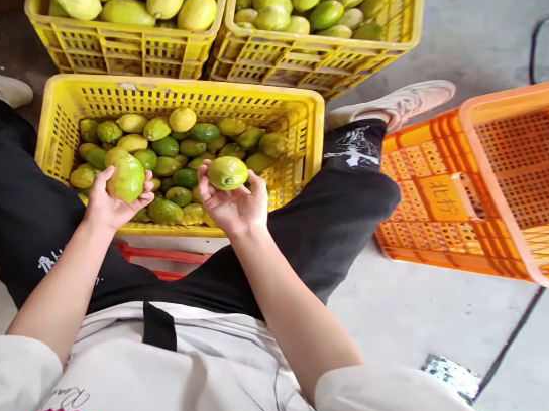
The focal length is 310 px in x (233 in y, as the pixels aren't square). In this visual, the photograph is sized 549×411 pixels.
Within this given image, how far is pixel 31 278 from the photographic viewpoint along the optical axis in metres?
0.33

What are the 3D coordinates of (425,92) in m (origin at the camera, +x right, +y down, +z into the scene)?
(0.305, -0.331, 0.879)

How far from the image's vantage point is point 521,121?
113.8 centimetres

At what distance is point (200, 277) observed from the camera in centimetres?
41.2

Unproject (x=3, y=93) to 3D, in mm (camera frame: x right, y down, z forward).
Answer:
(-568, -335, 533)

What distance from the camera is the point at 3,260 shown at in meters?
0.33

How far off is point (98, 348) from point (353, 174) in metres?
0.49

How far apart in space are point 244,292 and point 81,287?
0.639 ft

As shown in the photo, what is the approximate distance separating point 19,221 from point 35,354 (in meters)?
0.22

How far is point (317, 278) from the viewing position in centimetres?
45.2

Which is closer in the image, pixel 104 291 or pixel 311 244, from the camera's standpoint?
pixel 104 291

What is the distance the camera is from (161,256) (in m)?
0.65

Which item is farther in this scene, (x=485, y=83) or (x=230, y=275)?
(x=485, y=83)

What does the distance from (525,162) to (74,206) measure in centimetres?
117.0

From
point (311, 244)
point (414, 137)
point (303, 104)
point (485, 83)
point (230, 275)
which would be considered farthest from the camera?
point (485, 83)

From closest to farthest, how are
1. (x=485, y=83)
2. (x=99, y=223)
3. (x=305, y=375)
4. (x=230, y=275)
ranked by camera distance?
(x=305, y=375) → (x=99, y=223) → (x=230, y=275) → (x=485, y=83)

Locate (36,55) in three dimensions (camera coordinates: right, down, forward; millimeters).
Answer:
(-580, -517, 651)

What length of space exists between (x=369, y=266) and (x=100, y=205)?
2.403 feet

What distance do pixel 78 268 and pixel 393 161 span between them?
2.260 ft

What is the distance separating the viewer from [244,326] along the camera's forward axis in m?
0.36

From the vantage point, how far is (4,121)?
46.8cm

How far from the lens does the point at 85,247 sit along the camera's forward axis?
345 millimetres

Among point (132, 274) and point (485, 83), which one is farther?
point (485, 83)
